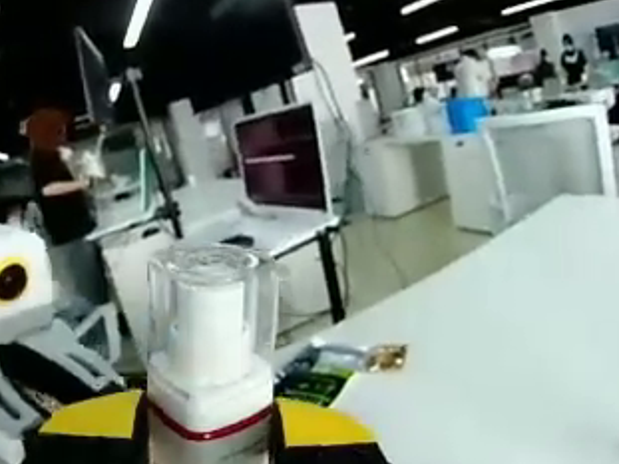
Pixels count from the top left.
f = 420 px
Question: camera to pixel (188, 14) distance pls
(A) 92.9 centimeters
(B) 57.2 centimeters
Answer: (A)

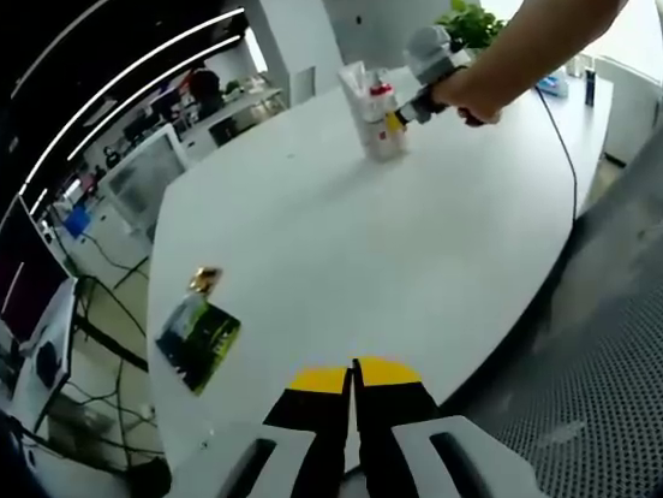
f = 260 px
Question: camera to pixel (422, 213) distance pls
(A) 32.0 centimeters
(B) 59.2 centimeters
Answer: (A)

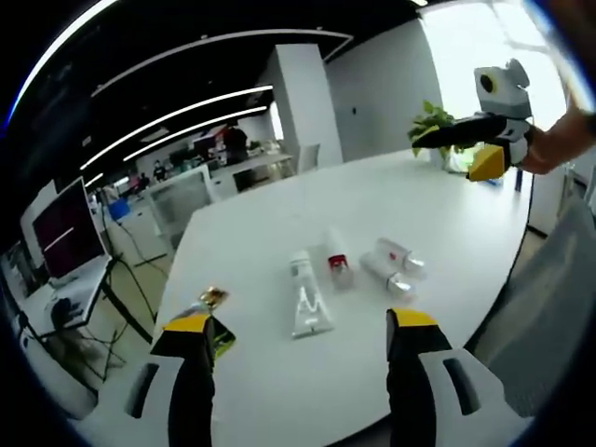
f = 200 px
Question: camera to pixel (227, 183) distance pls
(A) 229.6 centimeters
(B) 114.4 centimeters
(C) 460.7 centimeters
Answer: (A)

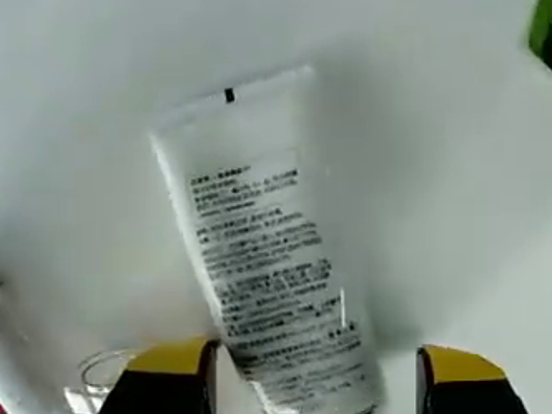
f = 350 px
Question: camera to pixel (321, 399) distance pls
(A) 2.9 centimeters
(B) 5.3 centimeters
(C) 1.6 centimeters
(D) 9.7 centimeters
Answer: (D)

